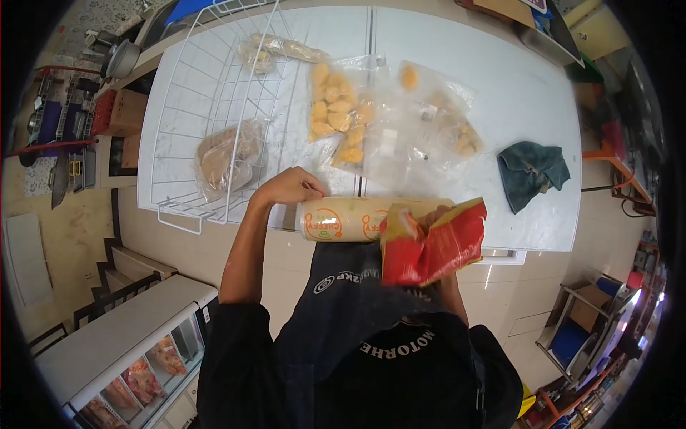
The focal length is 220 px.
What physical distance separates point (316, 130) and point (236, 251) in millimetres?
302

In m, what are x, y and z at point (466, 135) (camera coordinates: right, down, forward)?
(0.299, -0.182, 0.430)

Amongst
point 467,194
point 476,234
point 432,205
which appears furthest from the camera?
point 467,194

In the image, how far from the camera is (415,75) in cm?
42.0

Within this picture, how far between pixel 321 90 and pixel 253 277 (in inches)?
16.18

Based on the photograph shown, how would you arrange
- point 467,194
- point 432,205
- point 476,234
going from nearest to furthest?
1. point 476,234
2. point 432,205
3. point 467,194

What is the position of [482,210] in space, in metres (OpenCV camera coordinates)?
(0.211, -0.003, 0.274)

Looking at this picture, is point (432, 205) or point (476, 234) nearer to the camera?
point (476, 234)

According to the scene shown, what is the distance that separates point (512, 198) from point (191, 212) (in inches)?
29.30

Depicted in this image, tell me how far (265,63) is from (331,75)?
0.564ft

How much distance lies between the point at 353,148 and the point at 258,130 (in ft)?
0.75

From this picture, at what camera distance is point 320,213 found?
428 mm

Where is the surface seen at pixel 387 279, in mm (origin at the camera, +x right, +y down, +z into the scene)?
(57, 76, 241)

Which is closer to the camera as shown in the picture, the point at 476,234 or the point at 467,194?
the point at 476,234

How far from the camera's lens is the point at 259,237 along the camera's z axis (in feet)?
1.20

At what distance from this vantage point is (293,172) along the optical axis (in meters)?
0.40

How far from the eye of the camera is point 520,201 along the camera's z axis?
440mm

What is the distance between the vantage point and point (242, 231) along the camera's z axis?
356 mm

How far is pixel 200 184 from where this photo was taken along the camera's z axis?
428mm

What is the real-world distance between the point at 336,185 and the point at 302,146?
12.4 cm

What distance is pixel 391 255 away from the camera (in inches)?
10.93

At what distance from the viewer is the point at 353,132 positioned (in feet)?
1.50

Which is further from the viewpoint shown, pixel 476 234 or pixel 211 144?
pixel 211 144
